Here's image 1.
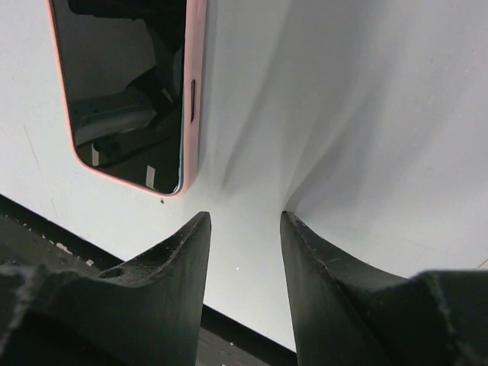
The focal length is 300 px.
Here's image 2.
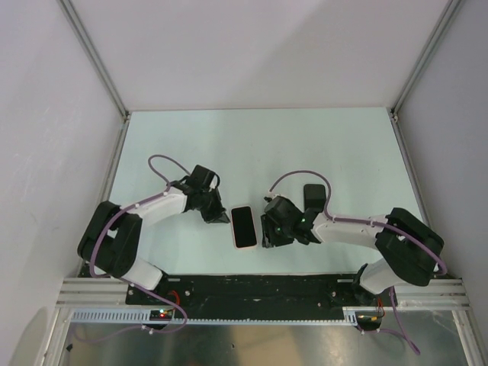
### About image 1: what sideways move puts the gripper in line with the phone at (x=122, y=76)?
It's 0.058m left.

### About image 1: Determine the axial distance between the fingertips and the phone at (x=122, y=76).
I'd say 0.046m.

